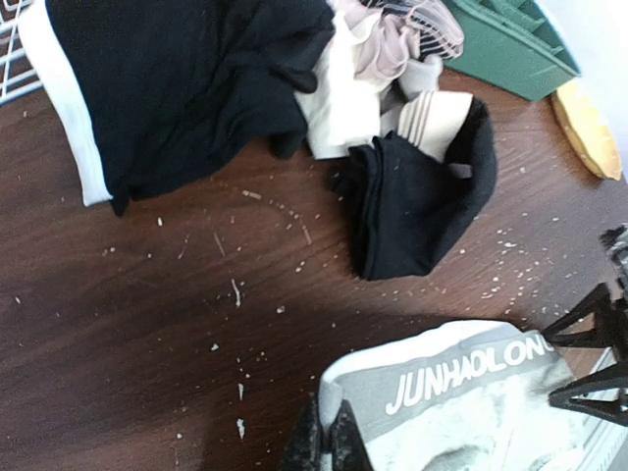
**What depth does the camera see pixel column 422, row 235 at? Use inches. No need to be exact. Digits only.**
9

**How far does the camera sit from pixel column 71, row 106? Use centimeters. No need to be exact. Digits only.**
12

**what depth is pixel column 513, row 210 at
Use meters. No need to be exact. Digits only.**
0.28

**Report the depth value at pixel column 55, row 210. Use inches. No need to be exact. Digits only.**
6

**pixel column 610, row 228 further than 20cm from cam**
yes

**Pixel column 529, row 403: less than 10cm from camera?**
no

